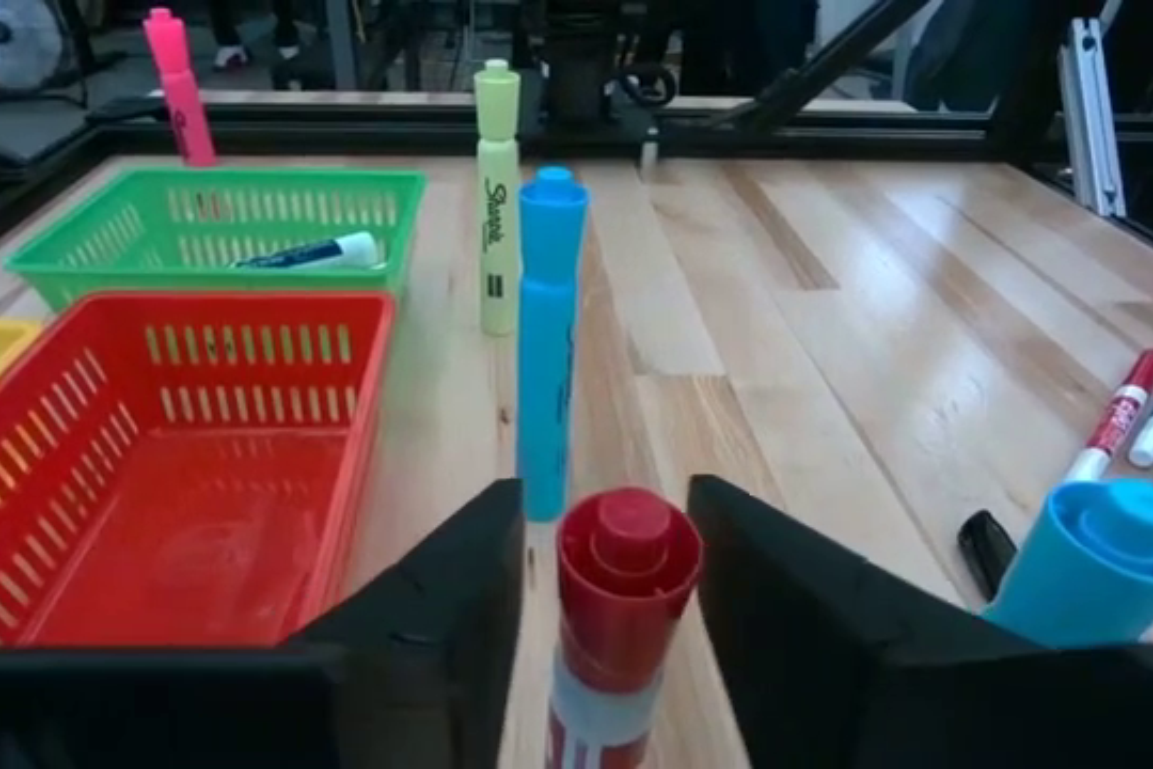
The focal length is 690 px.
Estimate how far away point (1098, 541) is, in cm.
9.0
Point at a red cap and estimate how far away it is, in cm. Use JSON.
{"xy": [1149, 364], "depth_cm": 31.4}
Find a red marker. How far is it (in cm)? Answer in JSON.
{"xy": [626, 535], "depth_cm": 8.2}
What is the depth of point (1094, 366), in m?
0.333
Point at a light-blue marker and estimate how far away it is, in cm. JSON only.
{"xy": [551, 195], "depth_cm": 17.9}
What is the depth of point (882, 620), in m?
0.062
